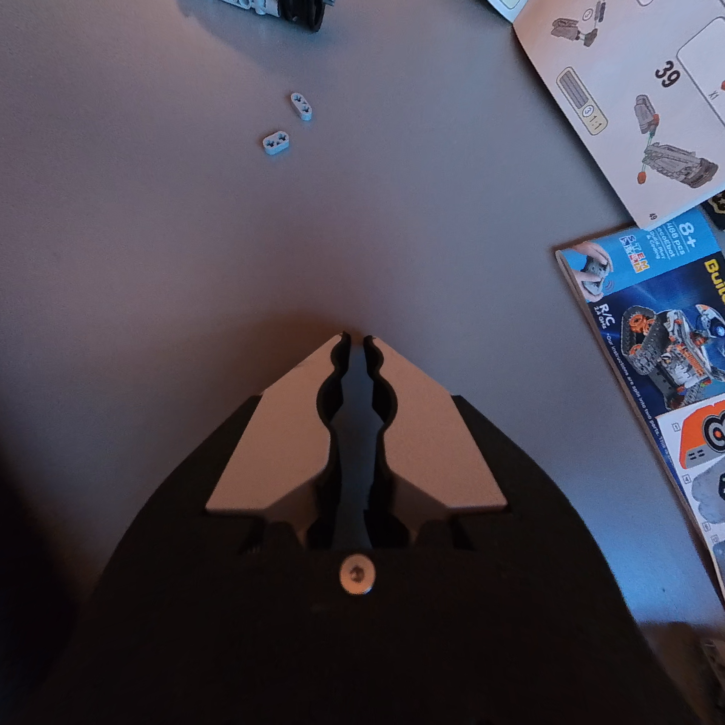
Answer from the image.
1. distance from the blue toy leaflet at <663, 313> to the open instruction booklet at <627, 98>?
13.4 cm
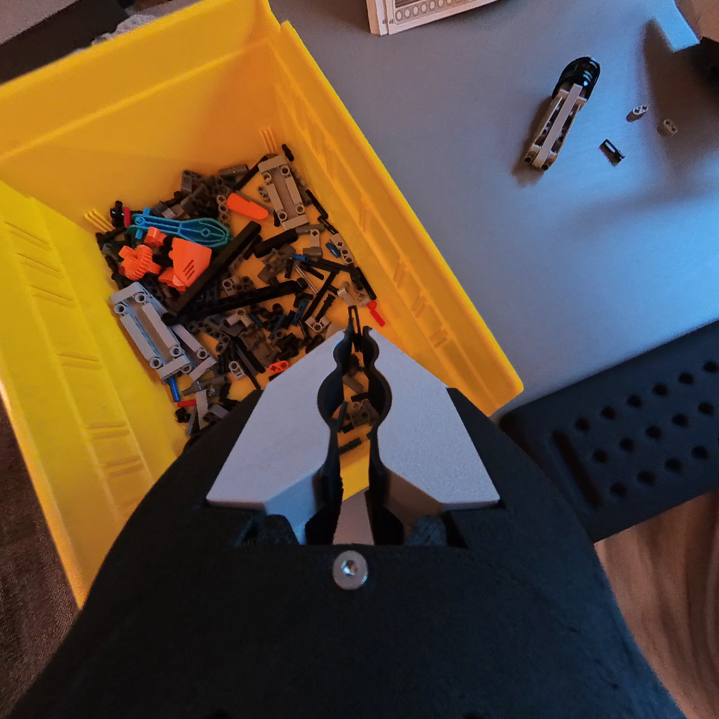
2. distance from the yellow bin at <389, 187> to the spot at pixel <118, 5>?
35.3 cm
